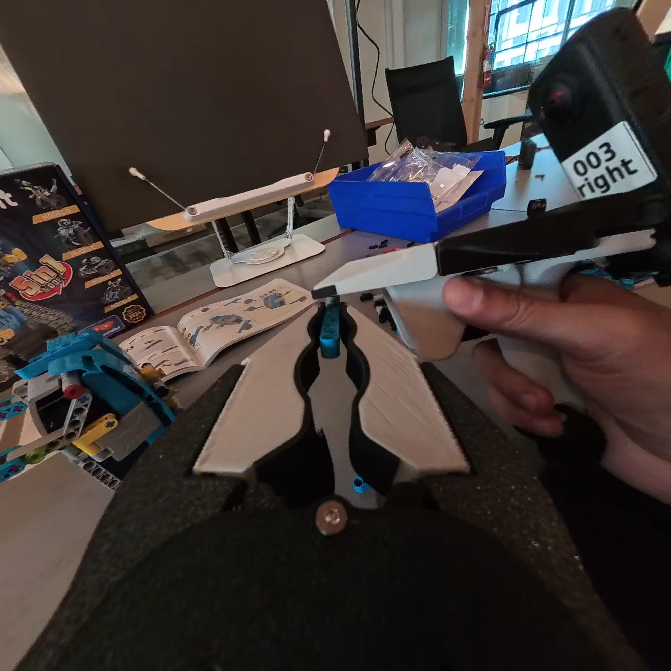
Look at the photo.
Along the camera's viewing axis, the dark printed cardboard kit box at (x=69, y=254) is 36.8 cm out.
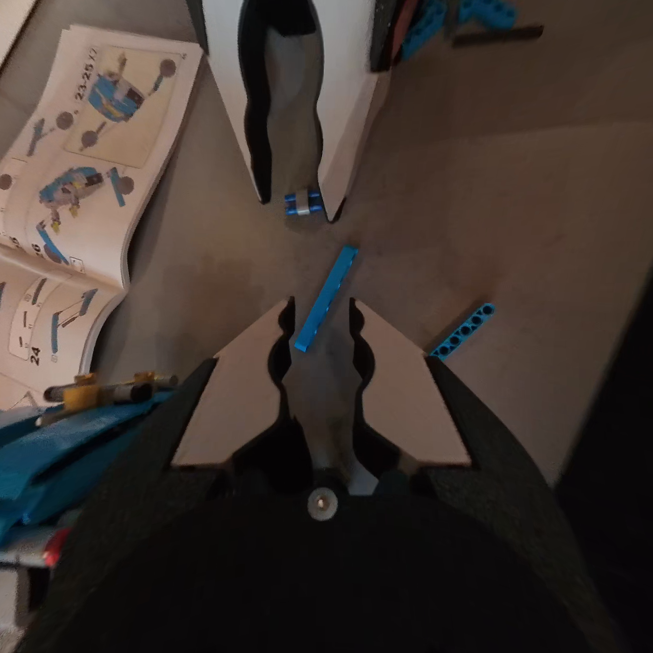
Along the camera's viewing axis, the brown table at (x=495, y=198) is 16.0 cm out.
